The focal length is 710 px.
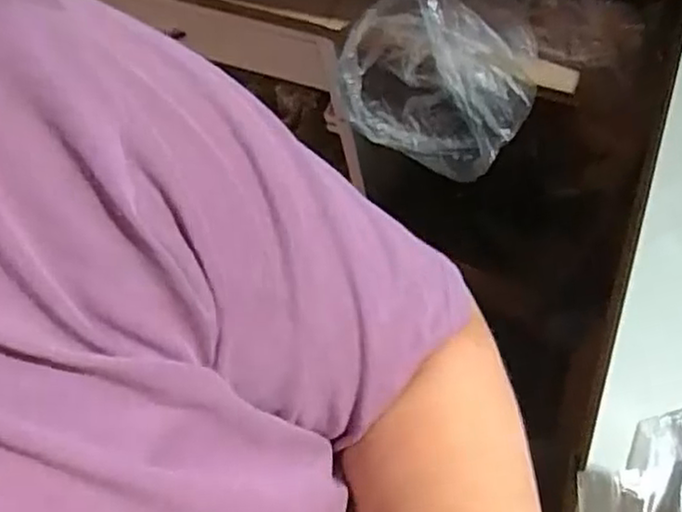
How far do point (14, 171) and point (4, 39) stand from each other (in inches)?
1.07

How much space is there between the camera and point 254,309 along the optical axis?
223 millimetres

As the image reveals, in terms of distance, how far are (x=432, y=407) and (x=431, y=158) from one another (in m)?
0.336

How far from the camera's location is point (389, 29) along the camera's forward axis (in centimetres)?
53.0

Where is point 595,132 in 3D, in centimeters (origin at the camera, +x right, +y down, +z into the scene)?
(31.7, -15.4, 86.3)

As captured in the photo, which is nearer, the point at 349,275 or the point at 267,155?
the point at 267,155

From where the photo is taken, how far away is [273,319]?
9.13 inches

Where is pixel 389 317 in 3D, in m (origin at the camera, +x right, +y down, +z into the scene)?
(0.019, 0.024, 0.279)

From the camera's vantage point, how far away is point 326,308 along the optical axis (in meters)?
0.247

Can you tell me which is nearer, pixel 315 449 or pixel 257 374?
pixel 257 374

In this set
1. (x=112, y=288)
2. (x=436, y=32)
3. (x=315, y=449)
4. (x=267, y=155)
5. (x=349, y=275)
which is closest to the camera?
(x=112, y=288)

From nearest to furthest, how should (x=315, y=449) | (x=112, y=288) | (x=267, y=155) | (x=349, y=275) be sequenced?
(x=112, y=288) → (x=267, y=155) → (x=349, y=275) → (x=315, y=449)

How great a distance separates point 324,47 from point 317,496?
0.416 metres

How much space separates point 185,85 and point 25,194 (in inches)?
2.21

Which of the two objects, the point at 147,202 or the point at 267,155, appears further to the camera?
the point at 267,155

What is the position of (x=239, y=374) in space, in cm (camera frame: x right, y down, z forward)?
(-3.2, 3.8, 23.1)

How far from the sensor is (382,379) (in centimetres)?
27.7

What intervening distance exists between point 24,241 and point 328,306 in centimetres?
10.6

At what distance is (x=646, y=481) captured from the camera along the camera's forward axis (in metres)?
0.344

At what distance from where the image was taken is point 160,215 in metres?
0.183

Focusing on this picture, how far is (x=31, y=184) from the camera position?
0.539 feet

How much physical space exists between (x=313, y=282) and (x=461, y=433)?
9.3cm

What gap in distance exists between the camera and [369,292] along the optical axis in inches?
10.62
